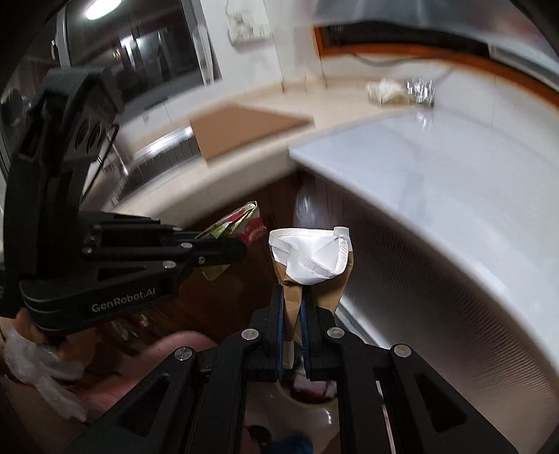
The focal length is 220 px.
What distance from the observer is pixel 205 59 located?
2.145 ft

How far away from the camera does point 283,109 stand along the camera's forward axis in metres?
0.510

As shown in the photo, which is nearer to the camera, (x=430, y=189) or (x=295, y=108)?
(x=430, y=189)

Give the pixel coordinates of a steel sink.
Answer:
(157, 158)

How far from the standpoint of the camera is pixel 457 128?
27.4 cm

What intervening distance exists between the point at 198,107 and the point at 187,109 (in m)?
0.043

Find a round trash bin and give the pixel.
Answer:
(309,399)

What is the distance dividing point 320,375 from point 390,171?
22.4 centimetres

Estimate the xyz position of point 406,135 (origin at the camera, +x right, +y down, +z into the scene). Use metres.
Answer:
(0.195, -0.145, 0.276)

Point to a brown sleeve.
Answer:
[309, 258]

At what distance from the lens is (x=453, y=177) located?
0.185 meters

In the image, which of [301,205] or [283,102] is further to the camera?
[283,102]

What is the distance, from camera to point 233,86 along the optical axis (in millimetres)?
758

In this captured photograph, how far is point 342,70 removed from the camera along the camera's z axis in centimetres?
61.9

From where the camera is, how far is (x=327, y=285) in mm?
108

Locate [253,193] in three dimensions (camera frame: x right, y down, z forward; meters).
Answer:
(-0.040, -0.050, 0.327)

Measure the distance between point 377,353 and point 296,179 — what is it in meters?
0.315

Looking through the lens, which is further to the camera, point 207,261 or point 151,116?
point 151,116

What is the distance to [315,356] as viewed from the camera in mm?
66

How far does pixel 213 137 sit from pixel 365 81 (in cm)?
54.3
